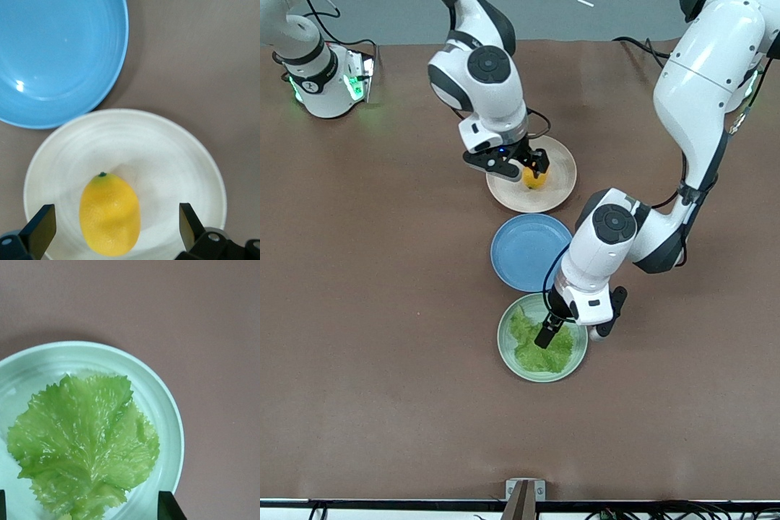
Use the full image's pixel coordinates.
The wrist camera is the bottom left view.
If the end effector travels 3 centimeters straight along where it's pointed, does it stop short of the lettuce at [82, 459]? Yes
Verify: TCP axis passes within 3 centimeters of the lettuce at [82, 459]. Yes
